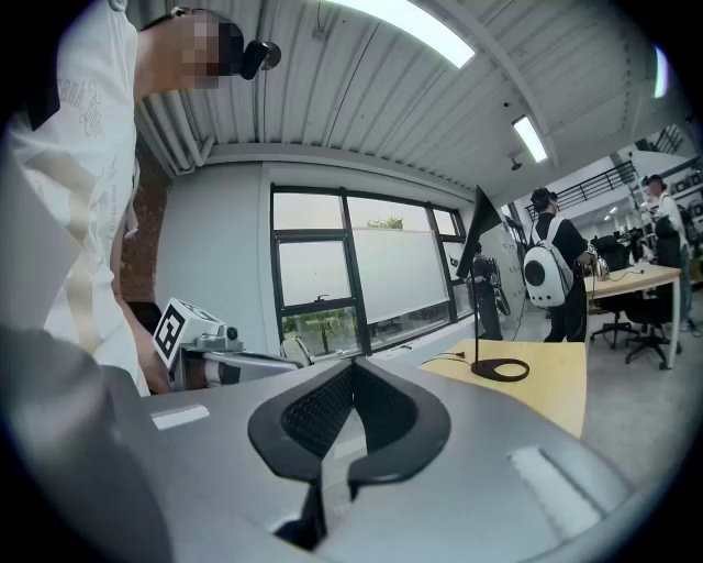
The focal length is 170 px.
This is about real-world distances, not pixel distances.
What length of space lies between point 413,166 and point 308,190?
1.632 m

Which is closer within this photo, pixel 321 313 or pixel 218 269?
pixel 218 269

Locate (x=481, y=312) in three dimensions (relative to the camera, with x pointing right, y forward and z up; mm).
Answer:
(2086, 2253, -602)

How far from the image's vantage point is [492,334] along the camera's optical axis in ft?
6.810

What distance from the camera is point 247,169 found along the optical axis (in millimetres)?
1497

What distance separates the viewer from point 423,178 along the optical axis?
2.264 m

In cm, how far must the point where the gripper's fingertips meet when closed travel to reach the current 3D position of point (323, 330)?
178.0

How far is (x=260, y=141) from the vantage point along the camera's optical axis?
143.9 cm

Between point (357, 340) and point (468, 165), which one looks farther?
point (468, 165)

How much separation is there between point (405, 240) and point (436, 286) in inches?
35.43

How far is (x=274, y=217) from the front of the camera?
1.788 m

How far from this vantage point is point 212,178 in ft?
4.385

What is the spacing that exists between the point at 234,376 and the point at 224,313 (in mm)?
1483

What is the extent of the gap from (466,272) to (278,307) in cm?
163.5

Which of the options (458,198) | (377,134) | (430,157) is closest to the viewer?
(377,134)

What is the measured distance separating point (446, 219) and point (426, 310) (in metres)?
1.983

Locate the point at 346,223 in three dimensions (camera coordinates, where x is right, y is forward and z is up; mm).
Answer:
(-73, 2067, 662)

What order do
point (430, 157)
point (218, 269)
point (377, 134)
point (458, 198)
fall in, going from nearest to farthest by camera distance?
point (218, 269)
point (377, 134)
point (430, 157)
point (458, 198)

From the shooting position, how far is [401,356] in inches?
66.45

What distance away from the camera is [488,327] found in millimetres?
2137

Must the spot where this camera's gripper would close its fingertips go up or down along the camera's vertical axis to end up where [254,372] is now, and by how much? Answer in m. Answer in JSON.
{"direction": "down", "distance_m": 0.035}

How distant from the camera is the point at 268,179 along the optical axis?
154.7 cm

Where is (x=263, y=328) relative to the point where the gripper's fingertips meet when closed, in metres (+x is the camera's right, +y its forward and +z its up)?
(-0.764, 1.196, -0.403)

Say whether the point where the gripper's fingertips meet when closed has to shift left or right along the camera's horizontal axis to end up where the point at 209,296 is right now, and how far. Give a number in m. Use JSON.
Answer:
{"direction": "left", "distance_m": 1.235}

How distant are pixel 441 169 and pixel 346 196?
1669 millimetres

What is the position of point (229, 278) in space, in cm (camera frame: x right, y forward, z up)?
(-108.9, 127.4, -2.9)

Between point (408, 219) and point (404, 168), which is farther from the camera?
point (408, 219)
